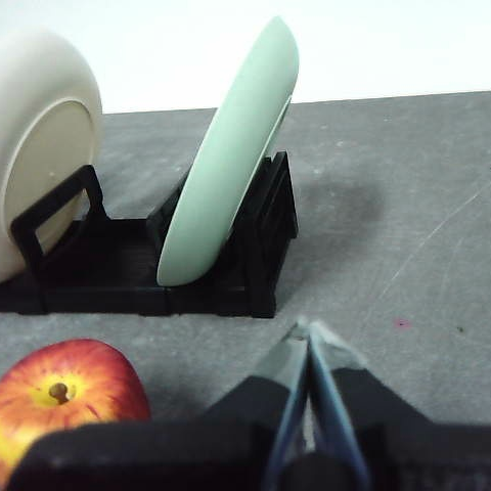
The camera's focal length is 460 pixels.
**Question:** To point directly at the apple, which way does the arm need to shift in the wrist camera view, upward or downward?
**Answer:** Going by the hand-eye camera, the hand must shift toward the apple down.

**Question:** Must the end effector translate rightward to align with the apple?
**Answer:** nope

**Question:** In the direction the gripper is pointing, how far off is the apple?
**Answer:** Measured along the approach axis, the fingertips are short of the apple by 6.0 cm.

